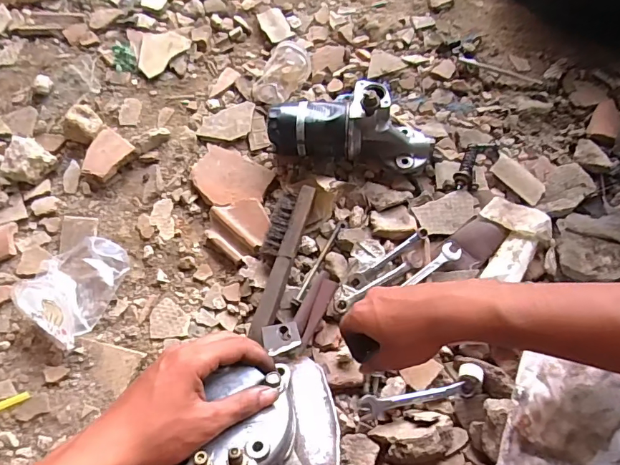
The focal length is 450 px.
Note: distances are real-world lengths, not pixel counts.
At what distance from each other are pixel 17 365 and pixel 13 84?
17.54 inches

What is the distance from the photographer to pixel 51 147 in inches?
25.84

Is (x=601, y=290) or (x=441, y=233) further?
(x=441, y=233)

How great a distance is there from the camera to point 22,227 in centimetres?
60.5

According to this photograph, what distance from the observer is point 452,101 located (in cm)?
72.0

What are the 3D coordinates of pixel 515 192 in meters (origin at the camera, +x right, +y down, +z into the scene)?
(0.298, -0.059, 0.645)

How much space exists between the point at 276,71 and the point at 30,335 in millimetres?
506

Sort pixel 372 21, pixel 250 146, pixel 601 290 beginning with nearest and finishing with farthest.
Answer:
pixel 601 290 → pixel 250 146 → pixel 372 21

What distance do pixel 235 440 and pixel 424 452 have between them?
25.5 centimetres

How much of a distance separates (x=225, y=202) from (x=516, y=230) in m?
0.400

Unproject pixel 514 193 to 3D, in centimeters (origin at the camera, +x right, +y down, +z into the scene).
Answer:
(29.7, -5.7, 64.7)

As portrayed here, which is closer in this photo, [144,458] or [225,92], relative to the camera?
[144,458]

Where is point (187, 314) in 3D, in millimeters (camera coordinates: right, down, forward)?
(-156, 105, 568)

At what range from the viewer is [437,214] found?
24.60 inches

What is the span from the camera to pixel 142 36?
0.743 meters

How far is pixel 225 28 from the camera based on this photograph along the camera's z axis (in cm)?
77.3

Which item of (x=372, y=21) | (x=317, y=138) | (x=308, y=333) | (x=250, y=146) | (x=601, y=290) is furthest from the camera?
(x=372, y=21)

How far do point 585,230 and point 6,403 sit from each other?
764 mm

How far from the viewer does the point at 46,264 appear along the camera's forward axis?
560 millimetres

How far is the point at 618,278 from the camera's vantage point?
585mm

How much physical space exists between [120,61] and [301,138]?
13.61 inches

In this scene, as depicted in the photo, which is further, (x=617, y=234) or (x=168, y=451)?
(x=617, y=234)

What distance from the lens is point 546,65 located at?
75.7cm
